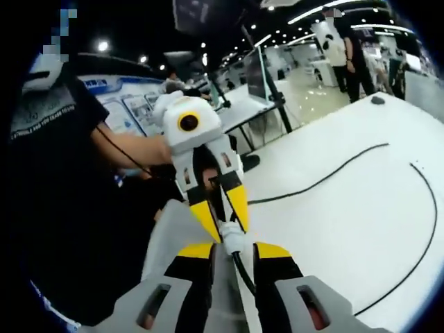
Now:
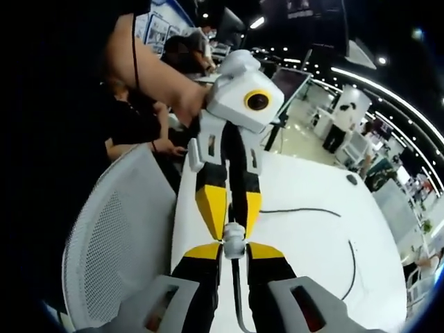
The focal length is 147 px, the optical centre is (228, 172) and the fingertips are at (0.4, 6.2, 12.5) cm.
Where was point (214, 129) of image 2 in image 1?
[185, 162]
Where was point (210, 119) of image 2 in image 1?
[179, 158]
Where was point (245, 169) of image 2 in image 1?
[220, 174]
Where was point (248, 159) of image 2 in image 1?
[220, 164]
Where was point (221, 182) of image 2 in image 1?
[202, 197]
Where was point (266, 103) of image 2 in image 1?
[194, 119]
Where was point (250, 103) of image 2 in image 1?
[186, 128]
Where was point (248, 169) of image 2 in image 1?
[223, 172]
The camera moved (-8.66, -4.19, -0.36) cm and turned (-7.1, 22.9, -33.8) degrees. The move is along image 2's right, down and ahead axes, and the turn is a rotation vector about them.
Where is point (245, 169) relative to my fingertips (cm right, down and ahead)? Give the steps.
In image 1: (220, 174)
Lens distortion: small
With the camera's turn undone = (220, 174) rotated by (7.1, -22.9, 33.8) degrees = (166, 132)
Shift in x = 166 − 245 = -79 px
Pixels from centre = 166 − 228 = -62 px
Depth = (focal length × move right − pixels from centre × move ahead) ÷ shift = (147 × (-8.66) − (-62) × (-0.36)) ÷ (-79) = (-1273.02 − 22.32) ÷ (-79) = -1295.34 ÷ (-79) = 16.4 cm
Right of the camera = (x − centre x) × depth ÷ focal length = (245 − 228) × 16.4 ÷ 147 = 1.9 cm
Down from the camera = (y − centre y) × depth ÷ focal length = (169 − 172) × 16.4 ÷ 147 = -0.3 cm
From the fingertips = (right, down, depth) − fingertips = (1.9, -0.3, 16.4) − (0.4, 6.2, 12.5) = (1.5, -6.5, 3.9) cm
Between the fingers? no
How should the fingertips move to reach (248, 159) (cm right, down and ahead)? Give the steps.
In image 1: (220, 164)
Lens distortion: small
With the camera's turn undone = (220, 164) rotated by (7.1, -22.9, 33.8) degrees = (172, 123)
Shift in x = 172 − 248 = -76 px
Pixels from centre = 172 − 228 = -56 px
Depth = (focal length × move right − pixels from centre × move ahead) ÷ shift = (147 × (-8.66) − (-56) × (-0.36)) ÷ (-76) = (-1273.02 − 20.16) ÷ (-76) = -1293.18 ÷ (-76) = 17.0 cm
Right of the camera = (x − centre x) × depth ÷ focal length = (248 − 228) × 17.0 ÷ 147 = 2.3 cm
Down from the camera = (y − centre y) × depth ÷ focal length = (159 − 172) × 17.0 ÷ 147 = -1.5 cm
From the fingertips = (right, down, depth) − fingertips = (2.3, -1.5, 17.0) − (0.4, 6.2, 12.5) = (1.9, -7.7, 4.5) cm
Between the fingers? no
